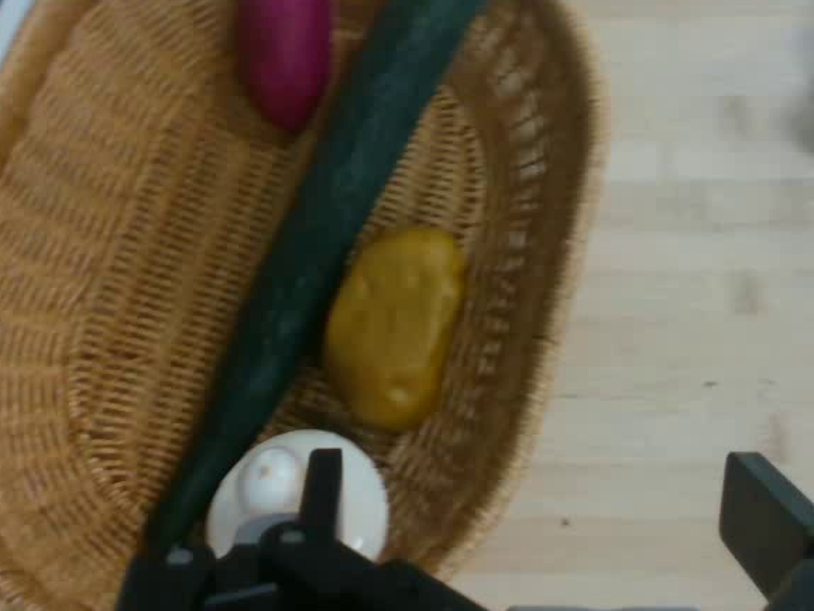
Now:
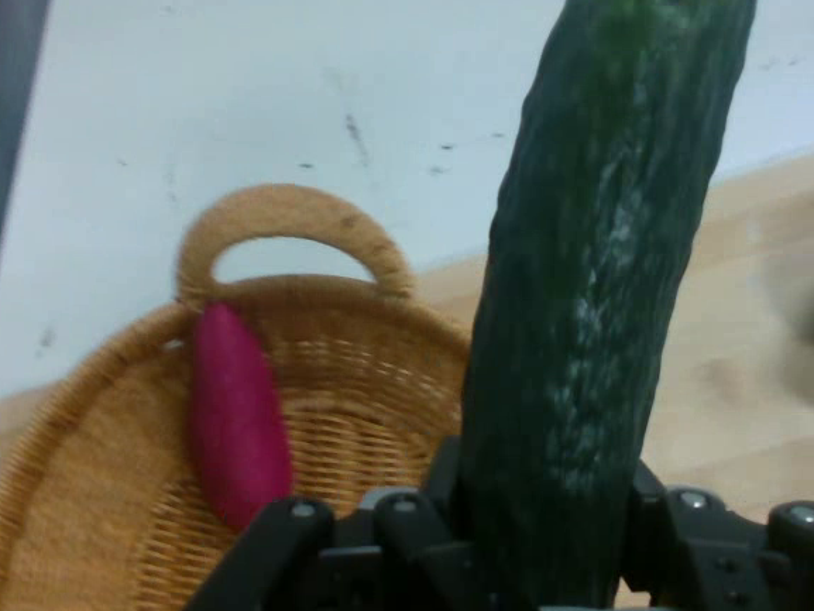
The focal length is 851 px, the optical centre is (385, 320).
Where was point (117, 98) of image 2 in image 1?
out of view
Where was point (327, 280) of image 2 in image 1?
out of view
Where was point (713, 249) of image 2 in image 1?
[764, 3]
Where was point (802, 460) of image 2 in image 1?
[792, 196]
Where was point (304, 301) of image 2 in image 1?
out of view
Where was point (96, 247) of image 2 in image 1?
out of view
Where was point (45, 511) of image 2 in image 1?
[90, 49]
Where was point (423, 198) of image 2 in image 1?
out of view
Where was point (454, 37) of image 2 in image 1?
out of view
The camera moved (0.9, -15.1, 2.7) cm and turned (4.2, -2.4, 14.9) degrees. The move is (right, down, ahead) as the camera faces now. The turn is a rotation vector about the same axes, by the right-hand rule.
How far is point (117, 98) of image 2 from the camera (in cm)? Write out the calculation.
Match in image 1: out of view, so can't triangulate
Estimated depth ≈ 54.1 cm
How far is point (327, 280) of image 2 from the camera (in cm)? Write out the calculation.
Match in image 1: out of view, so can't triangulate
Estimated depth ≈ 38.6 cm
